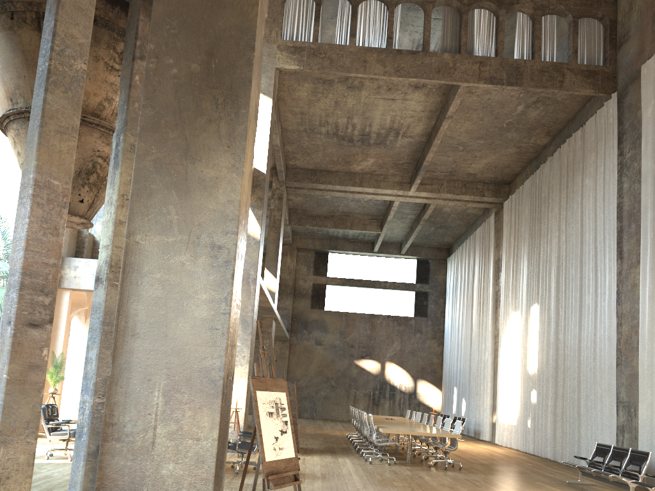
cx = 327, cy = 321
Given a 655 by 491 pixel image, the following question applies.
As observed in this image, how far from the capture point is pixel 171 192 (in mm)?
5544

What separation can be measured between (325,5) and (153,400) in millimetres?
16724

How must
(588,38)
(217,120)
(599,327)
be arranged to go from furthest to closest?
(588,38), (599,327), (217,120)

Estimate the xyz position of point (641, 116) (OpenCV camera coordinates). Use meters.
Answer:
(6.70, -4.37, 12.00)

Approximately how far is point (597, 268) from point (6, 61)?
12.2 metres

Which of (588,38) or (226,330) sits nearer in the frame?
(226,330)

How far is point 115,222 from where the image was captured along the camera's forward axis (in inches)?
260

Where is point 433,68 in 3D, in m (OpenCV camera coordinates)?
(2.47, -5.90, 13.11)

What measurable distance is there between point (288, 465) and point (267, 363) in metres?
14.0

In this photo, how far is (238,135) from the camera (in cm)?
563

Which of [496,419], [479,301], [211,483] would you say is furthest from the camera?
[479,301]

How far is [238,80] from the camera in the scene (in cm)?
570

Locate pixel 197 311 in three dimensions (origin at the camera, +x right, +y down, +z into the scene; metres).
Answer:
(-1.25, -0.09, 5.41)

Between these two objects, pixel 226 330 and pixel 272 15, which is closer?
pixel 226 330

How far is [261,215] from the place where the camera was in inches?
496

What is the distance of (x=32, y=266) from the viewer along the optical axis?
471 cm

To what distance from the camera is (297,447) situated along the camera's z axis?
734 centimetres

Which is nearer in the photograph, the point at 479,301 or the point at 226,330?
the point at 226,330

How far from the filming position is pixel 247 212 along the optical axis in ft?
19.8

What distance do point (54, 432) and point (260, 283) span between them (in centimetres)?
572

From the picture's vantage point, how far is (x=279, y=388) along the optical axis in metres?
5.76

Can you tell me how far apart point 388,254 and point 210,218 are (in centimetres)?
2445

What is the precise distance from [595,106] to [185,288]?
42.6 ft
